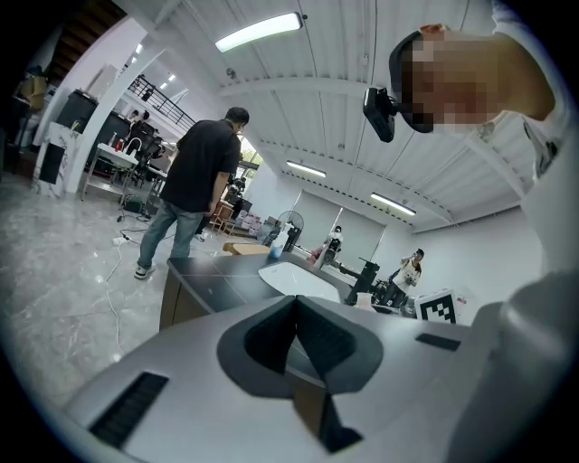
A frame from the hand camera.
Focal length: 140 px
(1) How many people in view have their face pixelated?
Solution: Just one
(2) How far does point [258, 128] lie from the point of view of this shot (m)? Answer in JSON.
Solution: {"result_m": 3.01}
(3) How far is point [215, 280] from point [318, 132] (m)? Answer in JSON.
Solution: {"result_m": 3.00}
(4) Tell me whether point [315, 261] is closer to the camera than point [318, 132]. Answer in JSON.
Solution: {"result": false}
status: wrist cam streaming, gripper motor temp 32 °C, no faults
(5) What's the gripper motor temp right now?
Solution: 32 °C
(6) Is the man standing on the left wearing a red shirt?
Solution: No, it's black
(7) Next: point [289, 202] or the counter near [226, 282], which is closer to the camera? Answer in JSON.
Solution: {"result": "counter near [226, 282]"}
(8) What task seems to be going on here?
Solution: Someone seems to be holding or setting up a gripper over a table in a workshop, with no object grasped yet.
